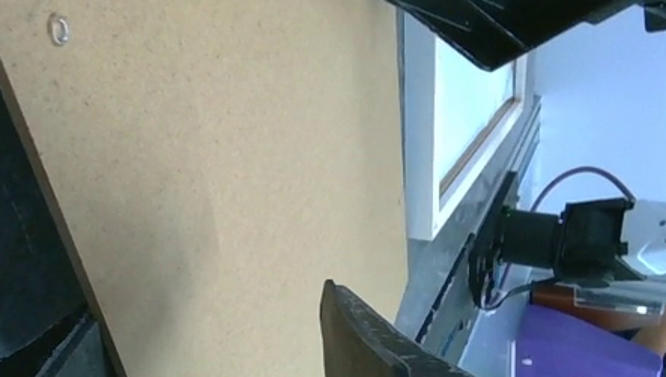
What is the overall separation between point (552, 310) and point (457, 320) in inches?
22.16

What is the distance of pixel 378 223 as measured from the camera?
1.333 feet

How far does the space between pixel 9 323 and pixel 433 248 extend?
436 mm

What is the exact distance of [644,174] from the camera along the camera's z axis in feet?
3.35

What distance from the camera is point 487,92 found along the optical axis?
653 mm

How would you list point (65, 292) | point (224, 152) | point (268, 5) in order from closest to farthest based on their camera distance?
1. point (65, 292)
2. point (224, 152)
3. point (268, 5)

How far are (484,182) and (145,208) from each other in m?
0.59

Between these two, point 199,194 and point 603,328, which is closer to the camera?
point 199,194

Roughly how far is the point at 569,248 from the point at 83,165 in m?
0.66

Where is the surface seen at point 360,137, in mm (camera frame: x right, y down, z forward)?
(13, -27, 359)

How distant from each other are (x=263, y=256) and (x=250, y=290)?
0.054 ft

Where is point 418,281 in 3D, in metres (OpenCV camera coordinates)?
(0.066, 0.075, 0.535)

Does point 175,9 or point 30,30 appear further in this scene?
point 175,9

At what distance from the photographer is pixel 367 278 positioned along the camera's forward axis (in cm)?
38.8

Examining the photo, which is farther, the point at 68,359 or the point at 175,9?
the point at 175,9

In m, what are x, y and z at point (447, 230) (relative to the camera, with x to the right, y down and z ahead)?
(0.098, 0.038, 0.596)

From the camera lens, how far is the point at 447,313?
64.0 centimetres

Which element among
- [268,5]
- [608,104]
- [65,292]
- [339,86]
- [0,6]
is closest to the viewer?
[0,6]

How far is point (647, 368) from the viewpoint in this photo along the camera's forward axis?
41.57 inches

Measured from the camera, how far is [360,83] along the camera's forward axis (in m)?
0.35

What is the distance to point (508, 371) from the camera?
1065 mm

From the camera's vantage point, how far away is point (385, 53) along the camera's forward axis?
0.39 meters
